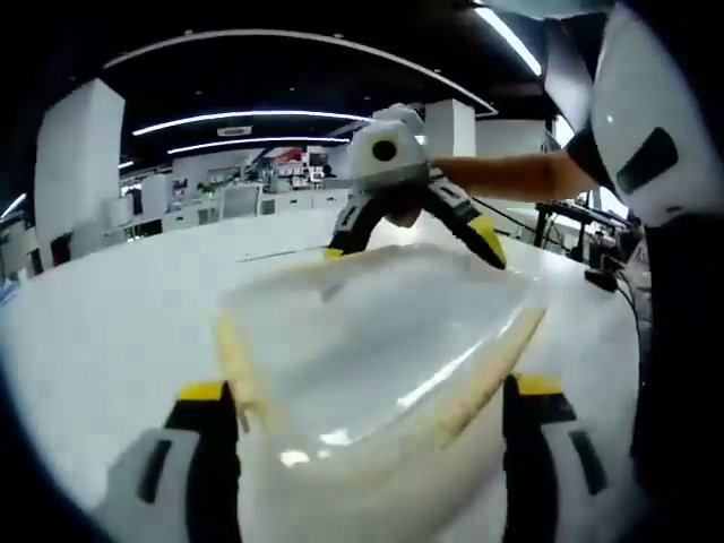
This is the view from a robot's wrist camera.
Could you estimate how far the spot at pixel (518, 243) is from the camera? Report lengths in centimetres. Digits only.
60.1

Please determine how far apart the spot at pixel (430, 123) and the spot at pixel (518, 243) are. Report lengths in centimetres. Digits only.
460.4

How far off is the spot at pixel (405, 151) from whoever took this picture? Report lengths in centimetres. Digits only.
20.7

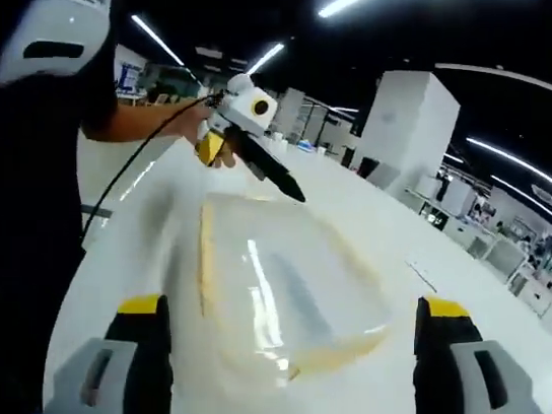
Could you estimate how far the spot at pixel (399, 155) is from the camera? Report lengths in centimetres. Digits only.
262.2

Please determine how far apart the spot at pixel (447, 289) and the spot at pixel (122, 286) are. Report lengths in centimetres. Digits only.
57.3

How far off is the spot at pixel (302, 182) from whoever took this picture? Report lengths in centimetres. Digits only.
75.4

